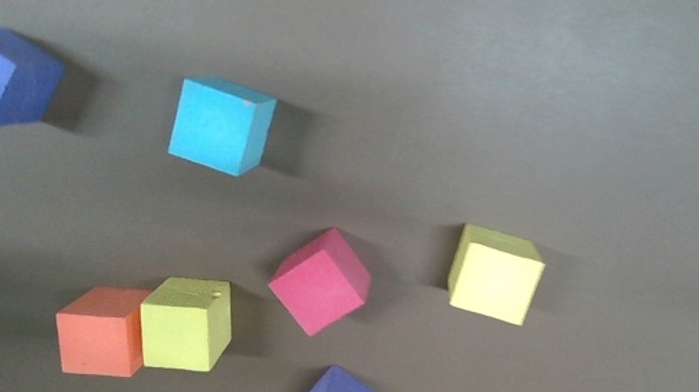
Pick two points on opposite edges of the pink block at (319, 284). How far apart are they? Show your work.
Real size ~ 7.6 cm
Edges: (286, 308), (357, 257)
Apparent size = sqrt((357 - 286)**2 + (308 - 257)**2) = 87 px
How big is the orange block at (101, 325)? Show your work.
Real size ~ 7.9 cm
Edges: (98, 373), (104, 288)
Apparent size = sqrt((104 - 98)**2 + (373 - 288)**2) = 85 px
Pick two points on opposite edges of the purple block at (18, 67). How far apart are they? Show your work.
Real size ~ 7.5 cm
Edges: (18, 35), (18, 123)
Apparent size = 123 - 35 = 88 px
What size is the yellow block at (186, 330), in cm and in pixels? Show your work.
Real size ~ 8.2 cm
Edges: (186, 279), (186, 369)
Apparent size = 369 - 279 = 90 px
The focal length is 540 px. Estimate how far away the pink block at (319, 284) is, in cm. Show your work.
Depth = focal length * real size / apparent size = 540 * 7.6 / 87 = 47.2 cm
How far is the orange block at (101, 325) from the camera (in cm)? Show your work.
Depth = focal length * real size / apparent size = 540 * 7.9 / 85 = 50.2 cm
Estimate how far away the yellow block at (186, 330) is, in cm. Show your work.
Depth = focal length * real size / apparent size = 540 * 8.2 / 90 = 49.2 cm
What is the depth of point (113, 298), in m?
0.497
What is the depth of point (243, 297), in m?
0.518
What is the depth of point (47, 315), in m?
0.527
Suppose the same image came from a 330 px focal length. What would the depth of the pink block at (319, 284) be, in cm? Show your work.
Depth = focal length * real size / apparent size = 330 * 7.6 / 87 = 28.8 cm
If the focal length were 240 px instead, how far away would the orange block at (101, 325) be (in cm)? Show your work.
Depth = focal length * real size / apparent size = 240 * 7.9 / 85 = 22.3 cm
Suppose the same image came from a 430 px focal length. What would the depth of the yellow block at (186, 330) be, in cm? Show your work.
Depth = focal length * real size / apparent size = 430 * 8.2 / 90 = 39.2 cm
